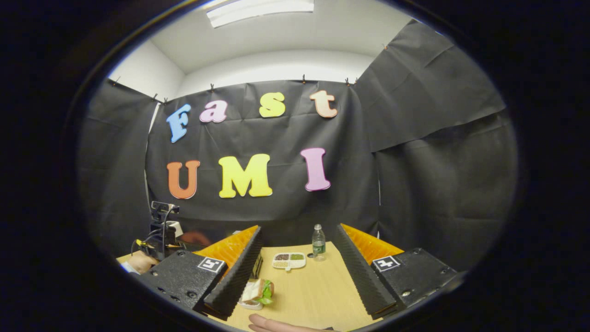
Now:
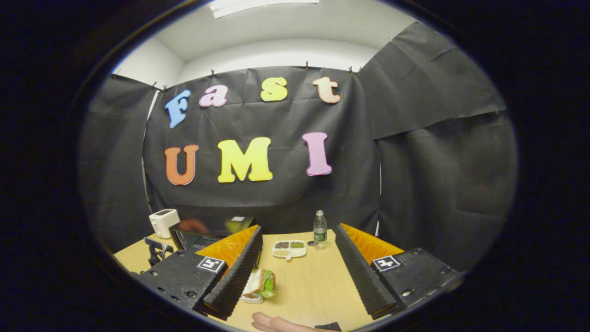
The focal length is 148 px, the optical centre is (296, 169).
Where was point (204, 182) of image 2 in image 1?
[206, 197]
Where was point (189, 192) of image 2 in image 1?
[191, 206]
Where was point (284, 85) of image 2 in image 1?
[281, 101]
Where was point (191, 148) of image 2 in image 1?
[193, 163]
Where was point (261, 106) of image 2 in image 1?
[260, 122]
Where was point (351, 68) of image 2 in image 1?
[348, 80]
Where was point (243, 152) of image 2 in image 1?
[243, 168]
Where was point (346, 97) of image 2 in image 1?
[343, 110]
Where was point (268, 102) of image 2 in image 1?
[267, 118]
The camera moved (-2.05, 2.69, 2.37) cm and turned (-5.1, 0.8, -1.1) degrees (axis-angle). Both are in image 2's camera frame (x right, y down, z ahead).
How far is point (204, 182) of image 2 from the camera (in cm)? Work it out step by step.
Match in image 1: (206, 197)
Lens distortion: too large to triangulate
Depth ~ 82.9 cm
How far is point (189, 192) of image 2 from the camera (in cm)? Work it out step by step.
Match in image 1: (191, 206)
Lens distortion: too large to triangulate
Depth ~ 80.2 cm
